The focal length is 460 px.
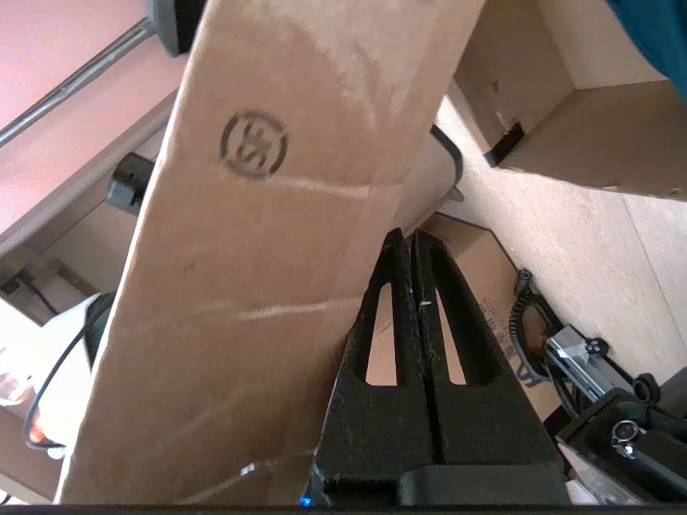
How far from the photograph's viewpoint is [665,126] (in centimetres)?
28.7

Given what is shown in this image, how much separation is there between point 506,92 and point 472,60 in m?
0.042

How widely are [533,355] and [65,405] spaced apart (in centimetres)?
78.5

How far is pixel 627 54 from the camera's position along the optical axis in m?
0.329

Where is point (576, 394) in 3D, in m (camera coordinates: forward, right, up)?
(0.861, 0.451, -0.265)

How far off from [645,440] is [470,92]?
1.055ft

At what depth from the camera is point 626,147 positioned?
0.300m

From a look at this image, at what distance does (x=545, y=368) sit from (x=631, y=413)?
1.761ft

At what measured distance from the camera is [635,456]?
345 millimetres

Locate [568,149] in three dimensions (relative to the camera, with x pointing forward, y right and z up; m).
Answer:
(0.346, 0.175, 0.084)

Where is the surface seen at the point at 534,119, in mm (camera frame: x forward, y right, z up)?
(407, 174, 125)

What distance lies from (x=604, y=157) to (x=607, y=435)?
0.236 metres

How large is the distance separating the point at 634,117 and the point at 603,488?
28.8cm

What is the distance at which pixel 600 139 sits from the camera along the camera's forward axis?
1.073 ft

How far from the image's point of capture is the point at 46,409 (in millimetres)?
476

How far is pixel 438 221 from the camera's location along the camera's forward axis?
2.997 feet

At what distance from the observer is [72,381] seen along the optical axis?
1.539 feet

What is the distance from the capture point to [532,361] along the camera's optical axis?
2.919 ft
